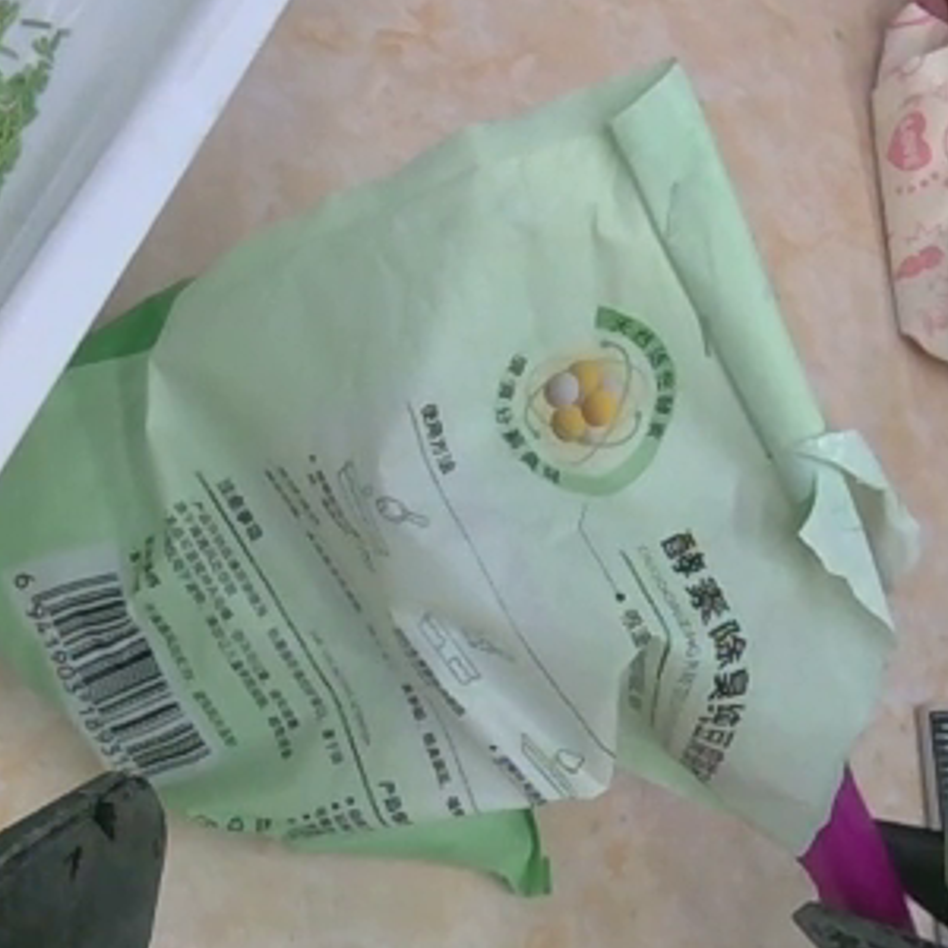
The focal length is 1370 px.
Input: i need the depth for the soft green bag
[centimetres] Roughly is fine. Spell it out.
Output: thirty-four centimetres
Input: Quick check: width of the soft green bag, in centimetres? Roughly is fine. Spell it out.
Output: twenty-one centimetres
